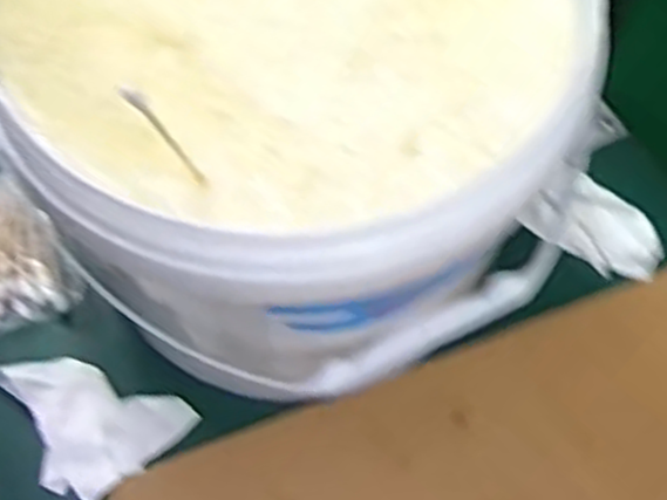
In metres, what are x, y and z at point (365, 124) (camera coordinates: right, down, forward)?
(0.011, -0.044, 0.336)

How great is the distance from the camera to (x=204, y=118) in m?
0.34

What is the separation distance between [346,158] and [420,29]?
0.06 metres

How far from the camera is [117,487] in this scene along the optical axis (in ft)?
1.43

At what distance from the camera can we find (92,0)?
1.175 feet

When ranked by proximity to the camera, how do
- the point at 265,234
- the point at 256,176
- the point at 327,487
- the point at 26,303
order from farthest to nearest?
the point at 26,303
the point at 327,487
the point at 256,176
the point at 265,234

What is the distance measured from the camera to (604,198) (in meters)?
0.51

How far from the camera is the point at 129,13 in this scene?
1.189 feet

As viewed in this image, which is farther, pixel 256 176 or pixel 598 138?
pixel 598 138

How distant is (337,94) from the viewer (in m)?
0.34

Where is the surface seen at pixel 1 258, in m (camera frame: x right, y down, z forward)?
(-0.172, 0.004, 0.482)

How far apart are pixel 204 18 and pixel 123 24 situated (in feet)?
0.11

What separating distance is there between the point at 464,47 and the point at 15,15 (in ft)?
0.54

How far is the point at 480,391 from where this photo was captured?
0.45m

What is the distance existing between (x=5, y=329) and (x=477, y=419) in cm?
24.3

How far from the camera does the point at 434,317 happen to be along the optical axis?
0.39 metres

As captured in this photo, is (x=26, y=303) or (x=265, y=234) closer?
(x=265, y=234)

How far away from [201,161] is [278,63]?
49 mm

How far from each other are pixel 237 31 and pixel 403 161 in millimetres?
82

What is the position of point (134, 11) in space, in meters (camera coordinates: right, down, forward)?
(-0.077, -0.092, 0.363)

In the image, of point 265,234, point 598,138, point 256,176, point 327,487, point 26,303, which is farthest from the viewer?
point 598,138

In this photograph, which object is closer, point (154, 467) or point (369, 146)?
point (369, 146)

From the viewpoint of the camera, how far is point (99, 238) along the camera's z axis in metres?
0.32
